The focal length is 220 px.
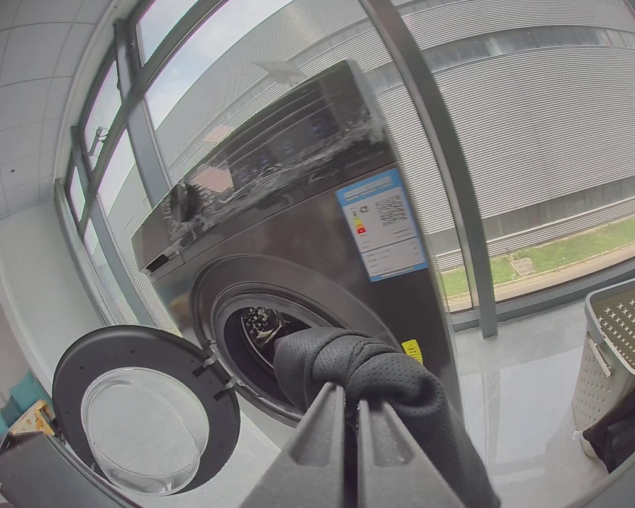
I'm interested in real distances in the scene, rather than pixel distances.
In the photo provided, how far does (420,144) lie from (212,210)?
0.735 m

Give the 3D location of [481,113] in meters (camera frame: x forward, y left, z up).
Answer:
(0.535, -0.523, 0.477)

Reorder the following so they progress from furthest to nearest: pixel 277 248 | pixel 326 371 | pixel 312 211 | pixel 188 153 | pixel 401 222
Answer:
1. pixel 188 153
2. pixel 277 248
3. pixel 312 211
4. pixel 401 222
5. pixel 326 371

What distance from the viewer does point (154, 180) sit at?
119.4cm

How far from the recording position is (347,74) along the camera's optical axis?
0.596 ft

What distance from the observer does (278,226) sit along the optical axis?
0.877 feet

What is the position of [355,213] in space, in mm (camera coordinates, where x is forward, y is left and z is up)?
(226, -39, 43)

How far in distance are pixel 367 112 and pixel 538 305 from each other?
104.5 cm

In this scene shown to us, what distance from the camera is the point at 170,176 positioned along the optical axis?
4.239 feet

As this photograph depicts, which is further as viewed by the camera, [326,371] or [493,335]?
[493,335]

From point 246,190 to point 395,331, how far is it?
0.826ft

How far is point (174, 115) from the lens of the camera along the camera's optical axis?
114.2cm

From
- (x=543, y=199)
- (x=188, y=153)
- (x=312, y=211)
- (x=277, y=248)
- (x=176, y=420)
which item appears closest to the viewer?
(x=312, y=211)

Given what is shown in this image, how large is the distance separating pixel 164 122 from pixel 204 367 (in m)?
1.536

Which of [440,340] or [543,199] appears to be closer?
[440,340]

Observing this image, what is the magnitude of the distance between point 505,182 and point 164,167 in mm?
1835

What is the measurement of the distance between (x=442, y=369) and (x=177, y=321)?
1.829 feet

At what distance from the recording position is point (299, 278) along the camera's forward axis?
0.290 m

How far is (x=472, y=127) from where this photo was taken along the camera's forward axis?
0.566 metres

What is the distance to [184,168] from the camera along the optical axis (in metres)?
1.217

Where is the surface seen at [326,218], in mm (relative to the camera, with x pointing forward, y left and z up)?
(241, -9, 38)

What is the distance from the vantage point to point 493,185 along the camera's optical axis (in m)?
0.605

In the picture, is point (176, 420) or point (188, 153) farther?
point (188, 153)
